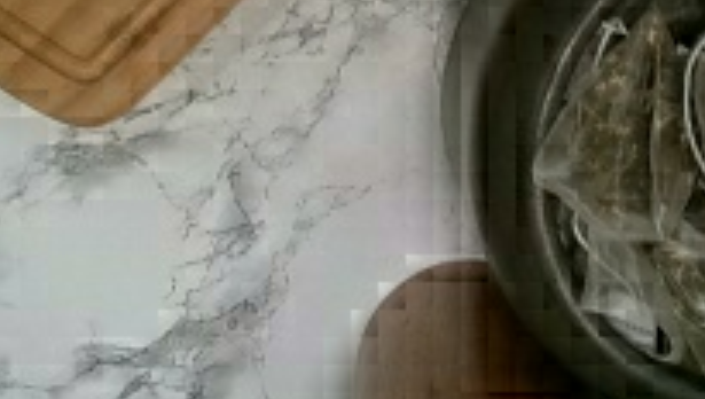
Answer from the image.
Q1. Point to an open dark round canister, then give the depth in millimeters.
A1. 507,132, 275 mm

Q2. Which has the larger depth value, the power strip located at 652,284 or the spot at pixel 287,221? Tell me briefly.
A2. I can't answer that: there isn't a power strip in the photo.

